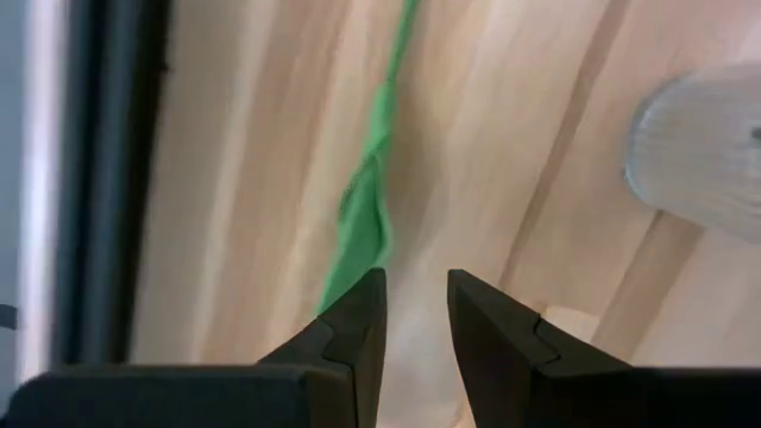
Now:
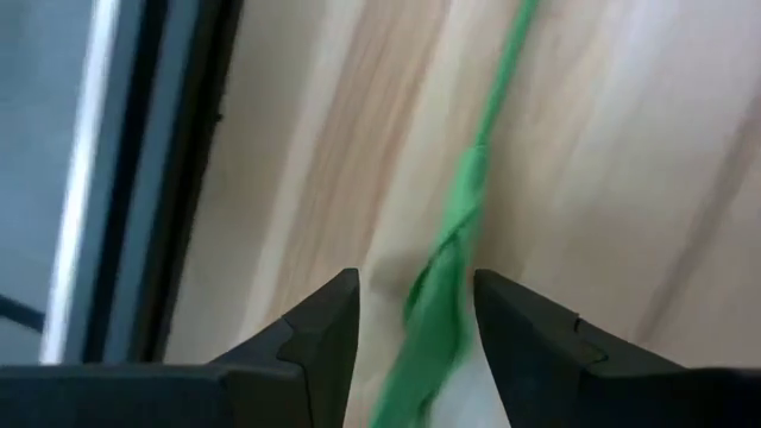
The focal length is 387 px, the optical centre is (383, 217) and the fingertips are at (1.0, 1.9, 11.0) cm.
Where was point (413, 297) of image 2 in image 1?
[345, 206]
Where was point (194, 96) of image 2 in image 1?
[146, 41]
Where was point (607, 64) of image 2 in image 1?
[486, 13]
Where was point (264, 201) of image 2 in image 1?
[216, 140]
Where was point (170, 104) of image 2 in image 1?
[126, 49]
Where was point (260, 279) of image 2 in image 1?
[219, 206]
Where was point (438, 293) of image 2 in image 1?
[363, 202]
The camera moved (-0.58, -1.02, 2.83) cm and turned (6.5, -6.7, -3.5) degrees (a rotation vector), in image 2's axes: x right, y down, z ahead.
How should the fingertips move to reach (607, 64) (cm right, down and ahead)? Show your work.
In image 1: (486, 13)
Lens distortion: small
With the camera's turn undone = (486, 13) rotated by (-6.5, 6.7, 3.5) degrees = (541, 67)
Parallax in x = 541 − 607 = -66 px
Pixels from centre = 541 − 383 = 158 px
Depth = (focal length × move right − pixels from centre × move ahead) / parallax = (387 × (-0.58) − 158 × 2.83) / (-66) = (-224.46 − 447.14) / (-66) = -671.6 / (-66) = 10.2 cm
Right of the camera = (x − centre x) × depth / focal length = (607 − 383) × 10.2 / 387 = 5.9 cm
Down from the camera = (y − centre y) × depth / focal length = (64 − 217) × 10.2 / 387 = -4.0 cm
From the fingertips = (right, down, depth) − fingertips = (5.9, -4.0, 10.2) − (1.0, 1.9, 11.0) = (4.9, -5.9, -0.8) cm
Between the fingers? no
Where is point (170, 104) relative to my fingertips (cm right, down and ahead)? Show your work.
In image 1: (126, 49)
Lens distortion: small
With the camera's turn undone = (126, 49) rotated by (-6.5, 6.7, 3.5) degrees = (204, 95)
Parallax in x = 204 − 170 = 34 px
Pixels from centre = 204 − 383 = -179 px
Depth = (focal length × move right − pixels from centre × move ahead) / parallax = (387 × (-0.58) − (-179) × 2.83) / 34 = (-224.46 − (-506.57)) / 34 = 282.11 / 34 = 8.3 cm
Right of the camera = (x − centre x) × depth / focal length = (170 − 383) × 8.3 / 387 = -4.6 cm
Down from the camera = (y − centre y) × depth / focal length = (104 − 217) × 8.3 / 387 = -2.4 cm
From the fingertips = (right, down, depth) − fingertips = (-4.6, -2.4, 8.3) − (1.0, 1.9, 11.0) = (-5.6, -4.3, -2.7) cm
Between the fingers? no
